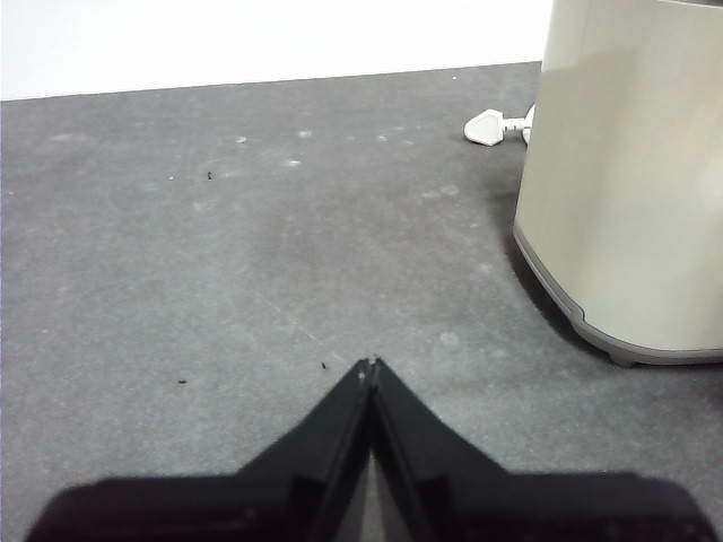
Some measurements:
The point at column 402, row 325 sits 29.6 cm from the camera.
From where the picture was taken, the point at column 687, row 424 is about 23.9 cm away.
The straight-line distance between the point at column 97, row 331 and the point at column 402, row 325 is 17.5 cm.
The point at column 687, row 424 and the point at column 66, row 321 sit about 33.4 cm from each other.
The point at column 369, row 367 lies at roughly 12.3 cm from the camera.
